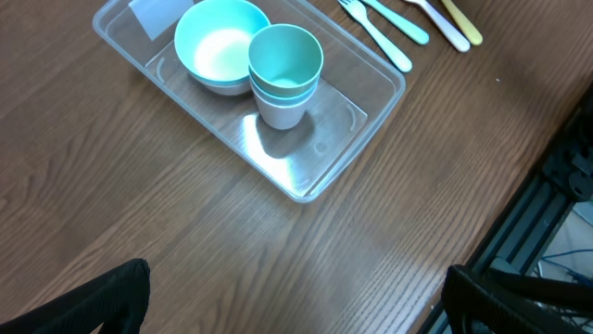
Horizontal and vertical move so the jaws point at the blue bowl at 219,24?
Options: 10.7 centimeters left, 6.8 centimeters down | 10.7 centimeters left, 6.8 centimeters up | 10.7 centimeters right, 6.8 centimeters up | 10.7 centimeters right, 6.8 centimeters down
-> 10.7 centimeters left, 6.8 centimeters up
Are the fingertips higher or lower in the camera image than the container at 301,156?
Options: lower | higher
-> lower
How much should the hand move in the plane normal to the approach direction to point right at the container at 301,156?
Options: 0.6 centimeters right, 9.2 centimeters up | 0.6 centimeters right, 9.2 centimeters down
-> 0.6 centimeters right, 9.2 centimeters down
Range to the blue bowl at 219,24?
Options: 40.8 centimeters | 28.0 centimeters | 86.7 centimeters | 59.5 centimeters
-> 40.8 centimeters
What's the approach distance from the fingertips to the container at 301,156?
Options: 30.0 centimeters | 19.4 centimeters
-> 30.0 centimeters
